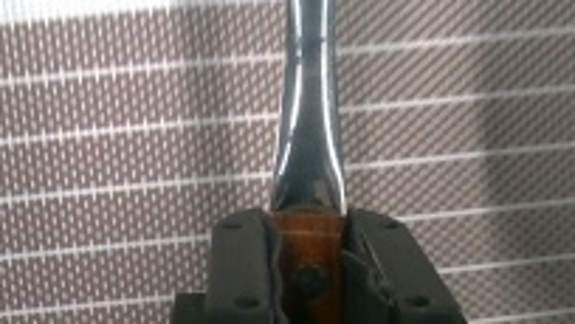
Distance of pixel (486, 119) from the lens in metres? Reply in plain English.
Maybe 0.143 m.
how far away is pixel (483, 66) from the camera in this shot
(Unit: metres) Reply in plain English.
Roughly 0.142 m from the viewpoint.
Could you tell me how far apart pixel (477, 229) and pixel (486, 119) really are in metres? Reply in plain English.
roughly 0.025 m
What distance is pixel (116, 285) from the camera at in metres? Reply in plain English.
Close to 0.136 m.
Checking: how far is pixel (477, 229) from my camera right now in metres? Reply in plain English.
About 0.143 m from the camera.
